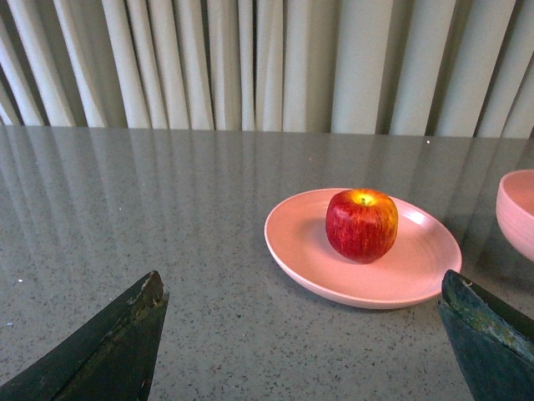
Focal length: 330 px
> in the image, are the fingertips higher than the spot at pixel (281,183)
no
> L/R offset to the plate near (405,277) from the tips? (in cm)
12.4 cm to the right
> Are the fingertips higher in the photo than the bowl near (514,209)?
no
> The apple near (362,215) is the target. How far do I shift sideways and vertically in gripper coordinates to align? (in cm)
7.8 cm to the right and 8.9 cm down
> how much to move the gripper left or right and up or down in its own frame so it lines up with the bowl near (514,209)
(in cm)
20.5 cm to the right and 7.6 cm down
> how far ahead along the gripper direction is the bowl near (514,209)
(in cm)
16.7 cm
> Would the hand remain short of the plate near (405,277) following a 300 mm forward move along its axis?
no
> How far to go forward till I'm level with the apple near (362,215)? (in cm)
18.0 cm
